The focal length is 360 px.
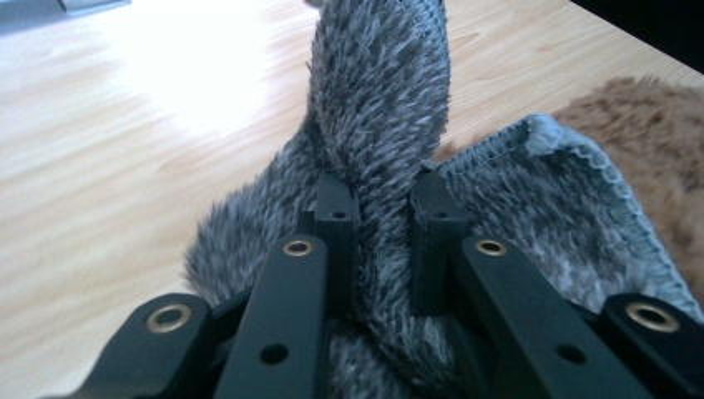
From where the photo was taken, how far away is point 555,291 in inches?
2.50

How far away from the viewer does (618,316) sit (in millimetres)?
60

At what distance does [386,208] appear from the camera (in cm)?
9.7

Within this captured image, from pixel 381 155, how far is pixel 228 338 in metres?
0.06

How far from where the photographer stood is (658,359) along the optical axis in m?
0.05

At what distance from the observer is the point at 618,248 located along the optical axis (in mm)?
100

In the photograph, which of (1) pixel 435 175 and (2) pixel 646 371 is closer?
(2) pixel 646 371

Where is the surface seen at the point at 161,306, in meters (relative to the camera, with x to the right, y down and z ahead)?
(-0.033, 0.019, 0.063)

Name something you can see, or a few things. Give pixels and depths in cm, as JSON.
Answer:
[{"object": "grey fuzzy cloth", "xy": [382, 107], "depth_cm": 9.7}]

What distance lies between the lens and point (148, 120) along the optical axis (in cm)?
27.5

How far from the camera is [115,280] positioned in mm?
207

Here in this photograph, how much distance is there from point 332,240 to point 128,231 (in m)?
0.19

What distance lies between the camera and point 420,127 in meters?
0.10

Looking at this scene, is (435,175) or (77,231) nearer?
(435,175)

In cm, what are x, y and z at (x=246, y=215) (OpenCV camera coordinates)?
(-3.5, 0.5, 12.0)

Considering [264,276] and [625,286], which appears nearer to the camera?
[264,276]

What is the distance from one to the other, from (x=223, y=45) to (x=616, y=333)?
0.36 metres

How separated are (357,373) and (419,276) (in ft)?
0.10
